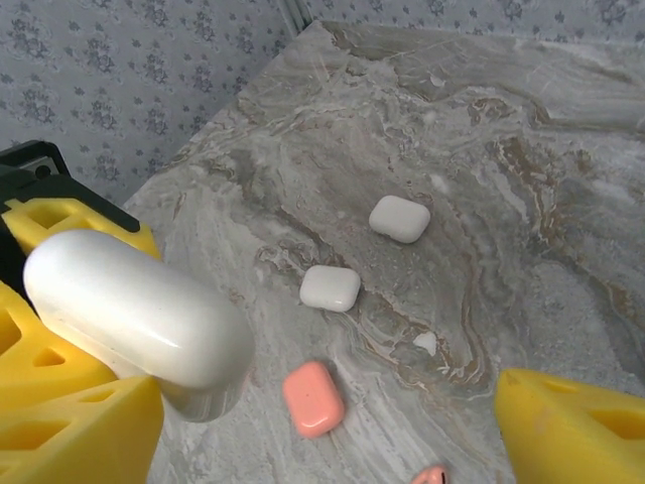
(1) depth of the salmon case near (x=313, y=397)
Use a full sentence.
Solution: From where the picture was taken, the salmon case near (x=313, y=397) is about 13.0in away.
(2) In three-dimensional space, how far apart are the white case near (x=331, y=288) and the point at (x=502, y=291)? Use a full sentence.
Solution: The actual distance between the white case near (x=331, y=288) and the point at (x=502, y=291) is close to 6.1in.
(3) Out of the white case near (x=331, y=288) and the point at (x=102, y=271), which is closer in? Use a full sentence.
Solution: Of the white case near (x=331, y=288) and the point at (x=102, y=271), the lower depth value goes to the point at (x=102, y=271).
(4) What's the camera depth reading for the point at (x=502, y=291)? Tell me briefly.
Solution: The camera is separated from the point at (x=502, y=291) by 13.5in.
(5) What is the depth value of the point at (x=448, y=141)? Use a full sentence.
Solution: Looking through the camera, the point at (x=448, y=141) is about 18.1in away.
(6) What's the camera's distance to the point at (x=66, y=238)? Use a full sentence.
Solution: Along the camera's viewing axis, the point at (x=66, y=238) is 3.6in out.
(7) Does the point at (x=332, y=35) lie beyond 50in of the camera?
Solution: no
